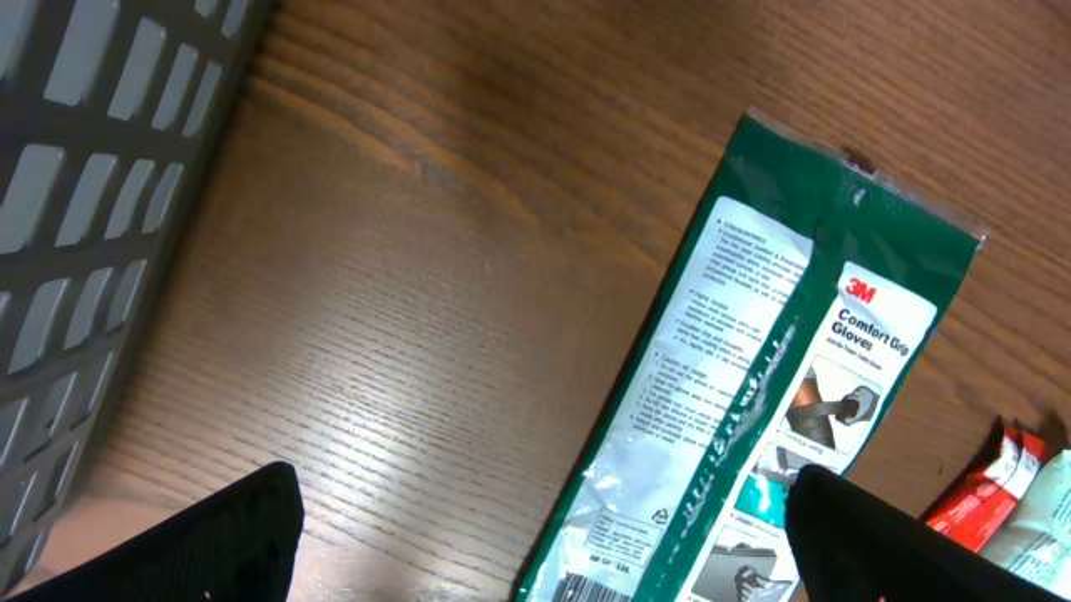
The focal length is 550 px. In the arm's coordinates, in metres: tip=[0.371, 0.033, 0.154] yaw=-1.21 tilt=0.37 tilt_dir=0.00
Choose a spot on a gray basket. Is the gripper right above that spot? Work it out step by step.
Gray basket: at (121, 67)
Spot straight below the gripper: (489, 336)
Gap right in the image ≈ -0.098 m
Gap up in the image ≈ 0.086 m
Image right, in the arm's axes = (cos(yaw), sin(yaw)) = (cos(-1.21), sin(-1.21)) = (0.353, -0.936)
Image up, in the arm's axes = (-sin(yaw), cos(yaw)) = (0.936, 0.353)
Move = gap right * image right + gap up * image up = -0.098 * (0.353, -0.936) + 0.086 * (0.936, 0.353) = (0.046, 0.122) m
New position = tip + move = (0.371, 0.033) + (0.046, 0.122) = (0.417, 0.155) m
Length of the move = sqrt(0.046^2 + 0.122^2) = 0.130 m
Lined up (within 0.02 m)? 0.130 >= 0.02, so no
